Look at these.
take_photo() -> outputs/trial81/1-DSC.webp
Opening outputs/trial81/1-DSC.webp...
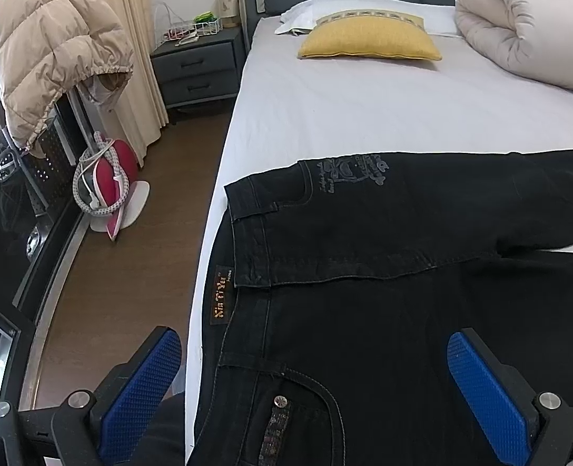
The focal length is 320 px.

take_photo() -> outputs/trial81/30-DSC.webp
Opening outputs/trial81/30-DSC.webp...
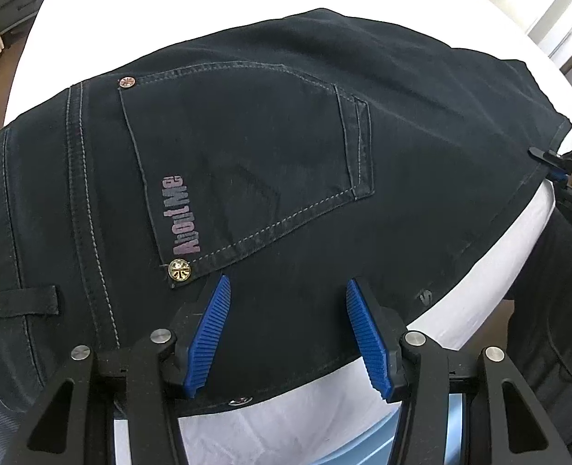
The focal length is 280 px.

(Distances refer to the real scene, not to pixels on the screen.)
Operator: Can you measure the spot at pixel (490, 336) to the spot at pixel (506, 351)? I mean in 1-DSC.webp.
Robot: 1.0 inches
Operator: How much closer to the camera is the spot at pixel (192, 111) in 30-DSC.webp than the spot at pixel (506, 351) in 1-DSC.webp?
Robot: 5.8 inches
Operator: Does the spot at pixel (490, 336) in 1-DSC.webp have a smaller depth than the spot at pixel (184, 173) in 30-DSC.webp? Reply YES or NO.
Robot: NO
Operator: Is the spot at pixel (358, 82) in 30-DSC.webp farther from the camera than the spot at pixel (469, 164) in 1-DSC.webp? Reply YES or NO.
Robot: NO
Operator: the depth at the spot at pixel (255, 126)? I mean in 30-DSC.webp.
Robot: 5.3 inches
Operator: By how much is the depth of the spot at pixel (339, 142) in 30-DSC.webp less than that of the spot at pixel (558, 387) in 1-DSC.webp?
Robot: 3.3 inches
